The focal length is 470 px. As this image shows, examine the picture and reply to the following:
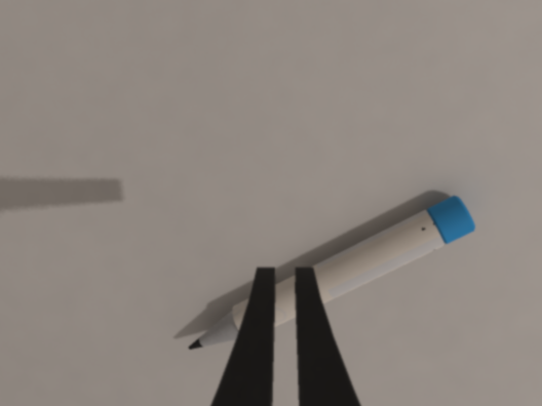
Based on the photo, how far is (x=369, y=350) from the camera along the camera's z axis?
0.22 metres

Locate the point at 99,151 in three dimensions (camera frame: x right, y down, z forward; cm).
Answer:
(-6.4, -1.9, 17.7)

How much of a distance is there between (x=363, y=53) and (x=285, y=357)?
139mm

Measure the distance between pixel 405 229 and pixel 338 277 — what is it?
0.03 m

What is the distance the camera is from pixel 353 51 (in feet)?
0.53

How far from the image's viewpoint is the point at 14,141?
0.575ft

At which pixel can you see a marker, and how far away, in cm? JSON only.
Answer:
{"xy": [360, 264], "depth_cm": 18.1}

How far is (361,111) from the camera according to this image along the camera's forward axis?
17.0 centimetres

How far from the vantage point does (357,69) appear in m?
0.16

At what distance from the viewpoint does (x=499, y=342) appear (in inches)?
8.52

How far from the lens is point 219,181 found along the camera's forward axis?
0.18 m

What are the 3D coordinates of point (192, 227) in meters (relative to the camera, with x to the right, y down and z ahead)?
(-0.032, 0.010, 0.190)

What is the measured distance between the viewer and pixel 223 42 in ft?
0.53

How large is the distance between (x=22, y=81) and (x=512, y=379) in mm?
250
